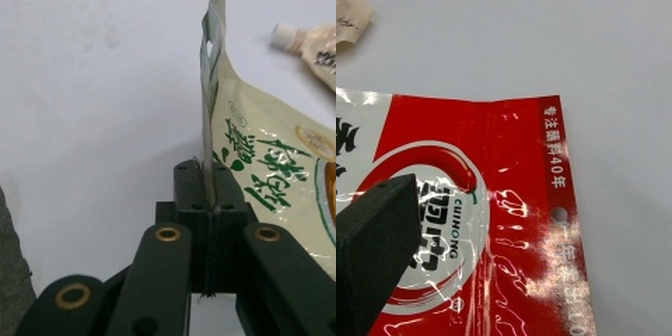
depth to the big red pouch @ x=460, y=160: 162 millimetres
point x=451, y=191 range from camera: 151 millimetres
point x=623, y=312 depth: 129 millimetres
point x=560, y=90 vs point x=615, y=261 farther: point x=560, y=90
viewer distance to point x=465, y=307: 121 millimetres
